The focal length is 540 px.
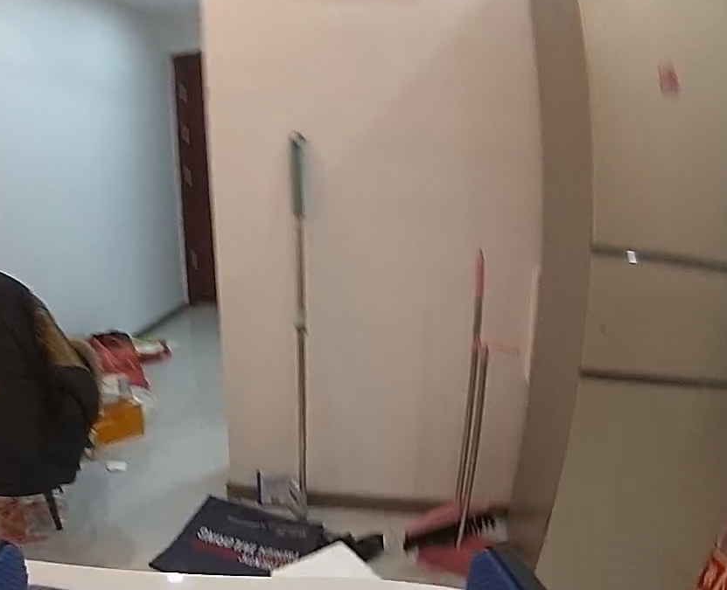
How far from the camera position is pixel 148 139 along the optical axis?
3.72 metres

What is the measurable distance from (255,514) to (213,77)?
1.39 metres

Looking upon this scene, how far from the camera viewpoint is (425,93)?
4.730ft

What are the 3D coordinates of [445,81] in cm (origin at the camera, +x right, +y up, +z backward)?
(25.3, 60.2, -142.9)

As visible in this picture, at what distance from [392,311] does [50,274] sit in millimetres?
1991

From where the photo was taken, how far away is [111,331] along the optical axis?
2888 millimetres

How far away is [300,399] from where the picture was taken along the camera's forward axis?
1619 millimetres

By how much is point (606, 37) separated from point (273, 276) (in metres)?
1.12

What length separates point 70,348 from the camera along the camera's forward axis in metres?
1.33

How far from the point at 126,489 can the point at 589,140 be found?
1849 mm

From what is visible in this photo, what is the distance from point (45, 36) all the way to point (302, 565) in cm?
293.1

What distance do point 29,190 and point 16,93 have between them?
536mm

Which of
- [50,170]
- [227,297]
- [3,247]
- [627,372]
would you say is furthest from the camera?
[50,170]

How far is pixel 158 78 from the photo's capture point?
386.8cm

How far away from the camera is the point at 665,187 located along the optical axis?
0.95 metres

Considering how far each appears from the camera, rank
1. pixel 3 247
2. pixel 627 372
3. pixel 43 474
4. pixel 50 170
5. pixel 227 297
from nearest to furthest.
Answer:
pixel 627 372, pixel 43 474, pixel 227 297, pixel 3 247, pixel 50 170

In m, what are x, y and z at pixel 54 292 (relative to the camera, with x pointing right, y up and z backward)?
(-1.650, 0.062, -2.572)

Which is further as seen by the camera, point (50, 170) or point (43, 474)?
point (50, 170)

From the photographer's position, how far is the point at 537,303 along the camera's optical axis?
152.2 cm

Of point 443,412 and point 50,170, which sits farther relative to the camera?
point 50,170

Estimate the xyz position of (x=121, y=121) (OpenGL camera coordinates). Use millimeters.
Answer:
(-1571, 1255, -3288)

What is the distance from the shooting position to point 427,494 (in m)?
1.66

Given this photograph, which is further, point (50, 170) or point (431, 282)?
point (50, 170)
